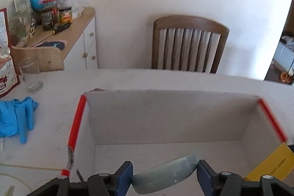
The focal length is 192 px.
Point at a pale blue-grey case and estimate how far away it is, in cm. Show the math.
Pixel: (166, 175)
Endpoints: (133, 188), (197, 163)
Apparent span = sqrt((197 - 133)**2 + (188 - 163)**2) = 69 px
Actual span ~ 4.9 cm
Distance = focal length * actual span / apparent span = 192 * 4.9 / 69 = 13.6 cm
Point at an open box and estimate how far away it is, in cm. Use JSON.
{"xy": [167, 119], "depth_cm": 30.3}
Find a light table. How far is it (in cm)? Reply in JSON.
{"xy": [46, 92], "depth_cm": 41.1}
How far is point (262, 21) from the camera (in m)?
1.085
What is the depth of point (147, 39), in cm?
109.9
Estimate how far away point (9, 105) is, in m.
0.293
